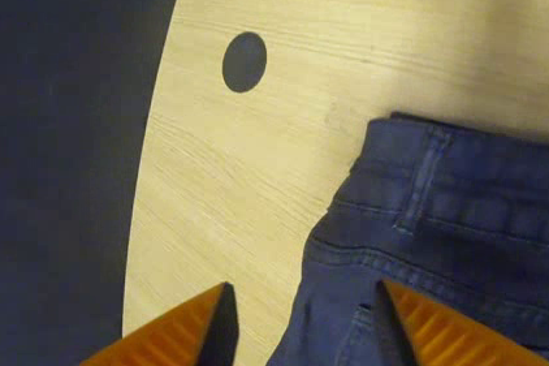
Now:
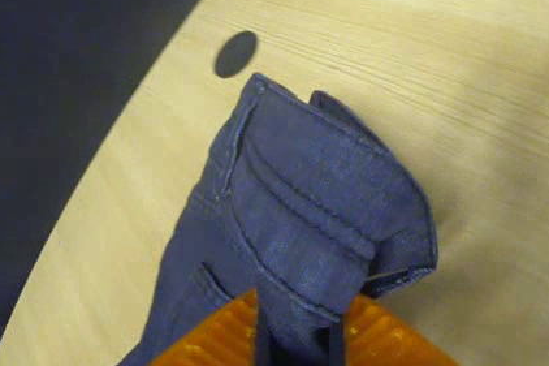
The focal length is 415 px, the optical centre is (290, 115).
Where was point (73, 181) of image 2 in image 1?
[127, 226]
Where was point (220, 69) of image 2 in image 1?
[234, 83]
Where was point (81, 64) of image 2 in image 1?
[83, 119]
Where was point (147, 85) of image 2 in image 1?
[159, 111]
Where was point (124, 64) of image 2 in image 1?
[125, 100]
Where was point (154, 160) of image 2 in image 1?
[207, 195]
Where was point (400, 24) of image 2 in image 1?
[427, 3]
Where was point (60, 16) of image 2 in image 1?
[39, 82]
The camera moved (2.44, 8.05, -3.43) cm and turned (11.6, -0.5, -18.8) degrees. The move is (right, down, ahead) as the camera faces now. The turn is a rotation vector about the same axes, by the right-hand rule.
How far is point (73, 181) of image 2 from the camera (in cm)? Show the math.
Same point in image 1: (127, 226)
Lens distortion: too large to triangulate
Estimated depth ~ 48.6 cm
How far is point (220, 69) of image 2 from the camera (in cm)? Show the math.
Same point in image 1: (234, 83)
Lens distortion: too large to triangulate
Estimated depth ~ 40.4 cm
